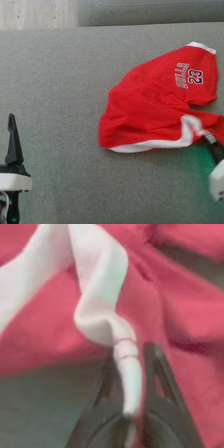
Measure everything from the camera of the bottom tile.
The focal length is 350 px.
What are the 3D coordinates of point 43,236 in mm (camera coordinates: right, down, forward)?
(-24, -35, 123)

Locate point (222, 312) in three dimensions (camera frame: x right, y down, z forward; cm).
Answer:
(4.6, -1.0, 14.2)

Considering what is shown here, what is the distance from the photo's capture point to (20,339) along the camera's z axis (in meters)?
0.12

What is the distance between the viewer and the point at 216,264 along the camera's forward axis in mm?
179

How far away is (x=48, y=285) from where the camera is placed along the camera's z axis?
0.12 meters

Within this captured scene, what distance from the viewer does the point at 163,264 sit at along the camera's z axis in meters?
0.15

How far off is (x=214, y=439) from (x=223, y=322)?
0.05 meters

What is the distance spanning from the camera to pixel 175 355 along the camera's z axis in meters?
0.13

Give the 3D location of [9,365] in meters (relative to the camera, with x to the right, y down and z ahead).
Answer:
(-0.036, 0.010, 0.123)

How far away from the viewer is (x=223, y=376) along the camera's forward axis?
0.462 feet

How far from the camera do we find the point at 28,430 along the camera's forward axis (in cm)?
14.0

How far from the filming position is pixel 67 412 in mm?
143

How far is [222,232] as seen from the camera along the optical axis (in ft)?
0.54
